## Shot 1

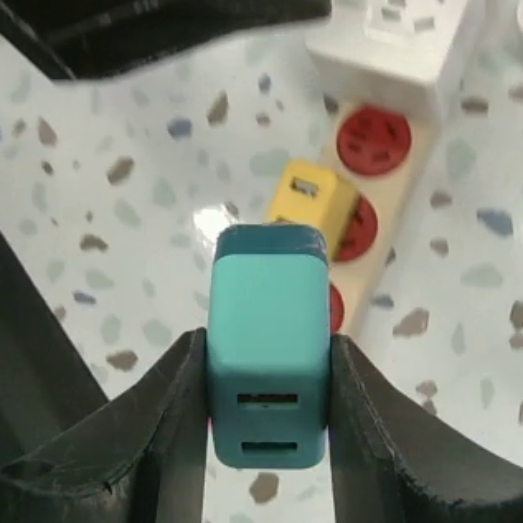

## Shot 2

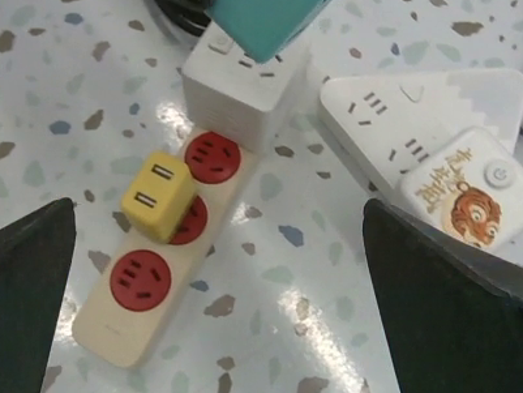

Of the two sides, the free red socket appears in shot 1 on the right.
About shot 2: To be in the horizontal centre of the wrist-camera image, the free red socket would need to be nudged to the right.
